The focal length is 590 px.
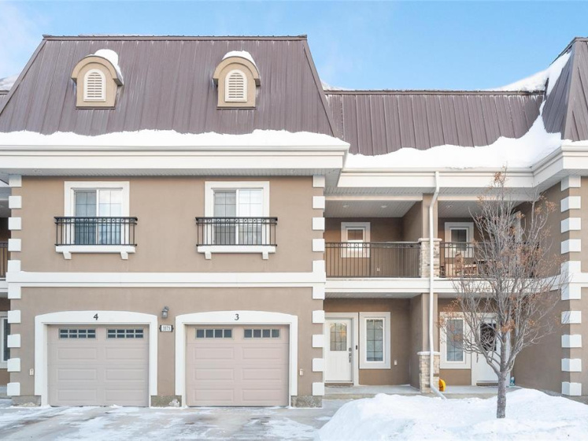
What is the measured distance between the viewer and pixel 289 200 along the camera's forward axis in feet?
46.4

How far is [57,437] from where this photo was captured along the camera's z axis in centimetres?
1074

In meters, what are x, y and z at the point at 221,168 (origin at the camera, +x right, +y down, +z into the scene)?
(-1.67, -1.21, 13.72)

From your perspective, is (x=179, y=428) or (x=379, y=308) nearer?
(x=179, y=428)

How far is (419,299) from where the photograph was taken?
1597cm

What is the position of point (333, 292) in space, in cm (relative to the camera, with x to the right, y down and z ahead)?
(105, 192, 1582)

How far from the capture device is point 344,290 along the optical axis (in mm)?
15609

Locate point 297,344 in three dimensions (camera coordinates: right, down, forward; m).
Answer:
(0.09, 2.88, 13.78)

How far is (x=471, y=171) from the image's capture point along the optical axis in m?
15.1

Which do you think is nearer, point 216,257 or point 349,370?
point 216,257

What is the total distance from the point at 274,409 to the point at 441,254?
22.5ft

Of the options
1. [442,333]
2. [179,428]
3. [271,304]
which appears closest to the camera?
[179,428]

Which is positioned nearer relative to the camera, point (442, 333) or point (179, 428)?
point (179, 428)

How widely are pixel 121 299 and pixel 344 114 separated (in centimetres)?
792

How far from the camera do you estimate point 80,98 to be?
14.6m

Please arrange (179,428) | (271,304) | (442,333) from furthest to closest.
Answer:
(442,333)
(271,304)
(179,428)

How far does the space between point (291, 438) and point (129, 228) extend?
6327 mm

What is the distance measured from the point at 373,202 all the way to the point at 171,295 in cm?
592

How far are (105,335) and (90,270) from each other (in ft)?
5.16

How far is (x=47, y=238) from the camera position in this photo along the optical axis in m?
14.0

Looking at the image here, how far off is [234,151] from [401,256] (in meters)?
6.29

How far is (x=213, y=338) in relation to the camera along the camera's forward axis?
46.1 feet

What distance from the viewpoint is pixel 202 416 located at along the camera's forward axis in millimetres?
12730
